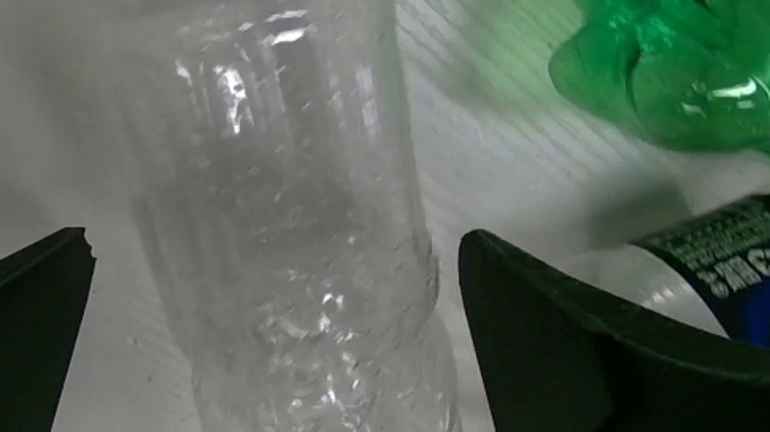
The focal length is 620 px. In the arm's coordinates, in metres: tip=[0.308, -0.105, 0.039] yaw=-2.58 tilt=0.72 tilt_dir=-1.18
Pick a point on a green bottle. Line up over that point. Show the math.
Green bottle: pixel (681, 56)
Where the gripper would land: (264, 218)
Error right in the image ≈ 0.082 m
Error up in the image ≈ 0.042 m
Image right, in the arm's axes = (cos(yaw), sin(yaw)) = (cos(-2.58), sin(-2.58)) = (-0.846, -0.533)
Image up, in the arm's axes = (-sin(yaw), cos(yaw)) = (0.533, -0.846)
Move = error right × image right + error up × image up = 0.082 × (-0.846, -0.533) + 0.042 × (0.533, -0.846) = (-0.047, -0.079) m
New position = tip + move = (0.308, -0.105) + (-0.047, -0.079) = (0.261, -0.184) m
Length of the move = √((-0.047)² + (-0.079)²) = 0.092 m
Lined up before the move (within 0.02 m)? 0.092 ≥ 0.02, so no
